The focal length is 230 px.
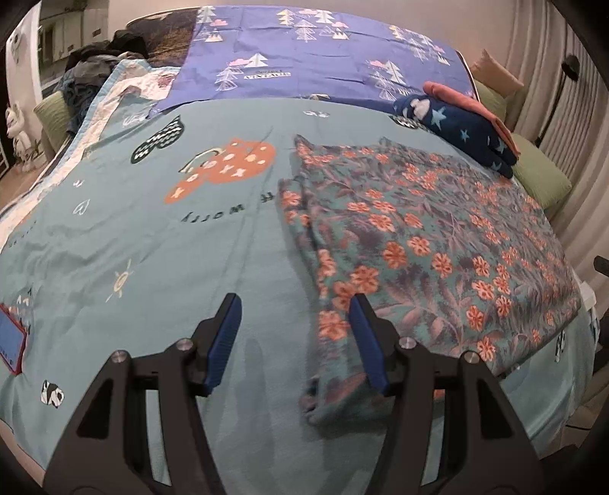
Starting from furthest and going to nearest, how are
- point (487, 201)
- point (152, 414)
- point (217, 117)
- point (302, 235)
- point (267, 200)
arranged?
point (217, 117) > point (487, 201) > point (267, 200) > point (302, 235) > point (152, 414)

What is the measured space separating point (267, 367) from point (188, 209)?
18.9 centimetres

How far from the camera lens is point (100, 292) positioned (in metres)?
0.196

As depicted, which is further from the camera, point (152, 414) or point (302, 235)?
point (302, 235)

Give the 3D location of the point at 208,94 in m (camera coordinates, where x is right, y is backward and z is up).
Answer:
(-0.292, -0.643, 0.496)

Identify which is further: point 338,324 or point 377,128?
point 377,128

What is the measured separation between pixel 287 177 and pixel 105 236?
288mm

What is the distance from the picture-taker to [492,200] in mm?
251

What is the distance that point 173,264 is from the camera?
188 millimetres

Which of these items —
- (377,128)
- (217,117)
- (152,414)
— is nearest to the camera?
(152,414)

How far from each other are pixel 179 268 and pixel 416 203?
0.220m

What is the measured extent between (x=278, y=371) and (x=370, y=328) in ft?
0.216

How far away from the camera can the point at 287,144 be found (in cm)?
29.5

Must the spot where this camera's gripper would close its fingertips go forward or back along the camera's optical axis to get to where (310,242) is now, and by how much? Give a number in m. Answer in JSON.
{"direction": "forward", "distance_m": 0.029}

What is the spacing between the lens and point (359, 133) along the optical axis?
336 millimetres

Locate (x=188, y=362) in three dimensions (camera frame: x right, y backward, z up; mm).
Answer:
(-36, -67, -42)

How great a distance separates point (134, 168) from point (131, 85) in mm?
636

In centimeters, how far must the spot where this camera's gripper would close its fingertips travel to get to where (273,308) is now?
2.2

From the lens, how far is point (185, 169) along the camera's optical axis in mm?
328

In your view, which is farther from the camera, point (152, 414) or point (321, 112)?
point (321, 112)

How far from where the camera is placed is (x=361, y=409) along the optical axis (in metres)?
0.087

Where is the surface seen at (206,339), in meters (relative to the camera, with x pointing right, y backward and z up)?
(-0.033, -0.079, -0.037)

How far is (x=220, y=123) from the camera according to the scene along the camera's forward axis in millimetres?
413

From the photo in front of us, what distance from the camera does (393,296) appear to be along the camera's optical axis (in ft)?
0.430

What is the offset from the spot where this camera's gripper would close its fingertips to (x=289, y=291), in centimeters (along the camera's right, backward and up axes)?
(-0.3, -2.2, 0.2)

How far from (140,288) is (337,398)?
19.1 cm

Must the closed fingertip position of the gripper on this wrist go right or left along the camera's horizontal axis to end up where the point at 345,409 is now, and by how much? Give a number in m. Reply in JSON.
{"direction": "right", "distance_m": 0.024}
